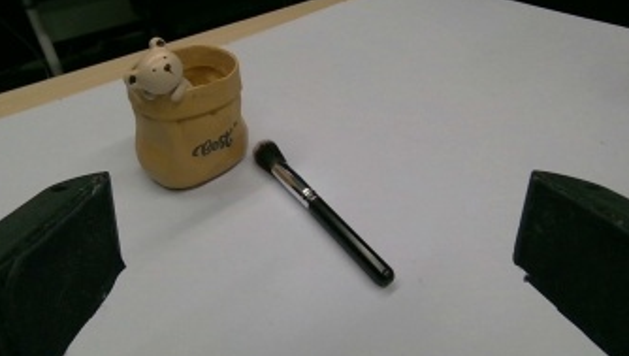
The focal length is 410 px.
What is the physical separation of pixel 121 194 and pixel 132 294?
0.289ft

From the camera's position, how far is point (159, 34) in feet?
3.99

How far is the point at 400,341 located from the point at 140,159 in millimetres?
206

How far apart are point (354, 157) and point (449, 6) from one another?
0.39 metres

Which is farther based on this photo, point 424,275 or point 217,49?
point 217,49

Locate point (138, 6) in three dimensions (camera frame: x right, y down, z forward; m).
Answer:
(-0.531, -0.516, 1.201)

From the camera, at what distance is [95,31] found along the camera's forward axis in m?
1.39

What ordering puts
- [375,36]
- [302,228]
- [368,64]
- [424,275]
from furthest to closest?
1. [375,36]
2. [368,64]
3. [302,228]
4. [424,275]

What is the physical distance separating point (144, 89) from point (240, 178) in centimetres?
9.4

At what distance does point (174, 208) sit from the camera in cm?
27.3

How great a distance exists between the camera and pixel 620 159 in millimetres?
331

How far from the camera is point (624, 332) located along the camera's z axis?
0.239 ft

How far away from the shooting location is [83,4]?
1.32 m

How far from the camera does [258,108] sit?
373 millimetres

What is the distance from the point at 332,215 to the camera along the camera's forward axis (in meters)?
0.26

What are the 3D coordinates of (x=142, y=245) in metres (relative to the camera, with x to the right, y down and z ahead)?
(-0.107, 0.042, 0.247)

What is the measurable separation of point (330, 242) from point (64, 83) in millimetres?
375

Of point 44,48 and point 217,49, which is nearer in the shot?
point 217,49

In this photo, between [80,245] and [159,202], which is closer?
[80,245]

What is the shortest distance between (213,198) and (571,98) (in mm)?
346

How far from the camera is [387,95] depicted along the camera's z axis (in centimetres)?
39.7

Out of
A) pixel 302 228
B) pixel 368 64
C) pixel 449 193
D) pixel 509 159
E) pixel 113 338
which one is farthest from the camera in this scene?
pixel 368 64

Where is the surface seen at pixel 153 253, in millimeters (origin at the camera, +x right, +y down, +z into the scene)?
(-99, 46, 243)
